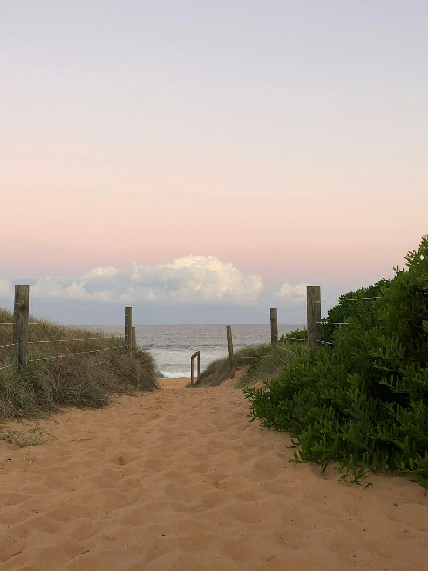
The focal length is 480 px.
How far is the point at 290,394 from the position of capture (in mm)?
5730

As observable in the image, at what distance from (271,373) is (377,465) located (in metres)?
6.26

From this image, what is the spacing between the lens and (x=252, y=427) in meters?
6.08

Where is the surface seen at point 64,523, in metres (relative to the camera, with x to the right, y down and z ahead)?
(-1.07, 1.70, 3.39)

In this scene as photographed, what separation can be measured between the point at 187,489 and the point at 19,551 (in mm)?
1425

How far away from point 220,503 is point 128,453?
5.63ft

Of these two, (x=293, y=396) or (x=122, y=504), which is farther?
(x=293, y=396)

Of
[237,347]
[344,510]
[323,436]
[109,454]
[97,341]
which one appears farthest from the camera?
[237,347]

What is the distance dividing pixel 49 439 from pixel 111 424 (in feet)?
3.65

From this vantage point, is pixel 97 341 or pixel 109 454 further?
pixel 97 341

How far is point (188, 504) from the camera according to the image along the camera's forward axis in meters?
3.70

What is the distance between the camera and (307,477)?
3990 mm

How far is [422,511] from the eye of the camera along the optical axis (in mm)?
3226

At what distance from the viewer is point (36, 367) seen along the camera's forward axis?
765 cm

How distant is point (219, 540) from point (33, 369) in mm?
5415

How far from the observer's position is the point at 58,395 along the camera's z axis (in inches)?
298

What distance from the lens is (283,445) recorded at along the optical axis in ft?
16.5

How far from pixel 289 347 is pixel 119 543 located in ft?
22.0

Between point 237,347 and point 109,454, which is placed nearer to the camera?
point 109,454

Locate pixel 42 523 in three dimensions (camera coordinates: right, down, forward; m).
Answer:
(-1.23, 1.70, 3.38)

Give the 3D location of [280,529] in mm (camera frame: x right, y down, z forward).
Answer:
(434, 1607, 3177)

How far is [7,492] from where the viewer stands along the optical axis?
12.9ft

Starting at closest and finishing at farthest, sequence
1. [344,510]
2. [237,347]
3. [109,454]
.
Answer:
[344,510]
[109,454]
[237,347]
